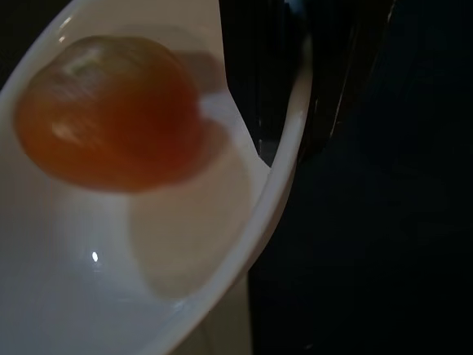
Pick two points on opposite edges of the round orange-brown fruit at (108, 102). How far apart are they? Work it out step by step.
Physical size ≈ 5.8 cm
Edges: (108, 36), (108, 189)
Apparent size = 189 - 36 = 153 px
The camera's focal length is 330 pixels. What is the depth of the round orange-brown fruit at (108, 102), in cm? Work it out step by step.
Distance = focal length * physical size / apparent size = 330 * 5.8 / 153 = 12.5 cm
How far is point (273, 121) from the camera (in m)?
0.074
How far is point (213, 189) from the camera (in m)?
0.140
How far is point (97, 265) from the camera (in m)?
0.149
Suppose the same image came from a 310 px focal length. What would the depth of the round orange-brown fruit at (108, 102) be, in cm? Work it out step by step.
Distance = focal length * physical size / apparent size = 310 * 5.8 / 153 = 11.8 cm
